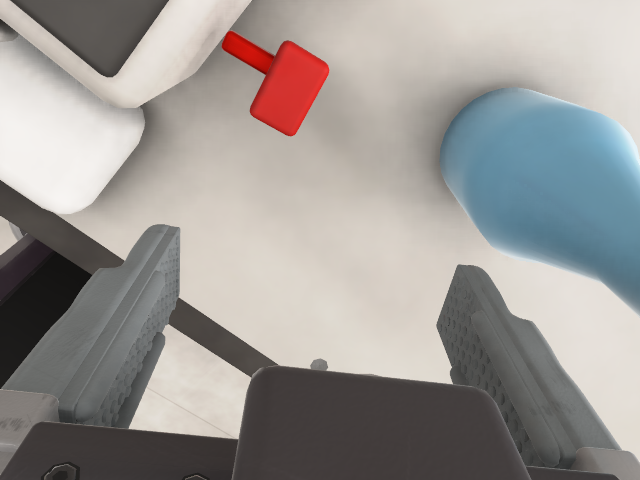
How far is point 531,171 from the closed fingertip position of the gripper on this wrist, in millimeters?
95

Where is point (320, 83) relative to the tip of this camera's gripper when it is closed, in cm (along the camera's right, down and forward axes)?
(0.1, -7.4, 1.4)

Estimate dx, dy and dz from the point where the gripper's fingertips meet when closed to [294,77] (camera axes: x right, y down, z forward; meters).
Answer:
(-0.009, -0.076, 0.012)

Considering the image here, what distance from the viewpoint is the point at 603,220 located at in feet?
0.485

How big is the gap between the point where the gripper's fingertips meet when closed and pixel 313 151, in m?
0.115

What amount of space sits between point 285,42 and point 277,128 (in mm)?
32

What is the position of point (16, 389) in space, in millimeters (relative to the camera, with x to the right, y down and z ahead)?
(-56, 28, 82)

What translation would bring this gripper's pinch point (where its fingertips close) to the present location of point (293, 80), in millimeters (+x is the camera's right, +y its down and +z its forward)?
(-9, -75, 12)

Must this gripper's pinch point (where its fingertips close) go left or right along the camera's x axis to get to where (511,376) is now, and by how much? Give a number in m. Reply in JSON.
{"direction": "right", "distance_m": 0.048}

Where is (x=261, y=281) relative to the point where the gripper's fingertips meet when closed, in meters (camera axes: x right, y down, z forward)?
(-0.037, 0.013, 0.135)

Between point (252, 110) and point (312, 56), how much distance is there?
0.102ft

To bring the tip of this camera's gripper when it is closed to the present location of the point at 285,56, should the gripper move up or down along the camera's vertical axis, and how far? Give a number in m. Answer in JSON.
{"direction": "up", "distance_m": 0.083}

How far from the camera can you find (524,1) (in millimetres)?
220

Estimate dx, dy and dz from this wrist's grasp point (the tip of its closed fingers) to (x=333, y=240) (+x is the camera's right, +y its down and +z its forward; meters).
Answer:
(0.010, -0.014, 0.122)

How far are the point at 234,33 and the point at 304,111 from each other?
3.9 cm

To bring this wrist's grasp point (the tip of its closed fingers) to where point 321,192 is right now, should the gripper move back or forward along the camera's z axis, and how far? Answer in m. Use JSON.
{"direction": "forward", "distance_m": 0.107}

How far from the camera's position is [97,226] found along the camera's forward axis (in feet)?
0.892

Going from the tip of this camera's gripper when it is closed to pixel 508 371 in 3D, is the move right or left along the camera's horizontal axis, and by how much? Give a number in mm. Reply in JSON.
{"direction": "right", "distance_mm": 48}

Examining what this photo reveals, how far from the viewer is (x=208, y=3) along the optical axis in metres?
0.138

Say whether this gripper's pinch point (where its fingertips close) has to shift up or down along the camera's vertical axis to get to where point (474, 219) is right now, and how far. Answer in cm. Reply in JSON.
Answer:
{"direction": "up", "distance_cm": 2.3}
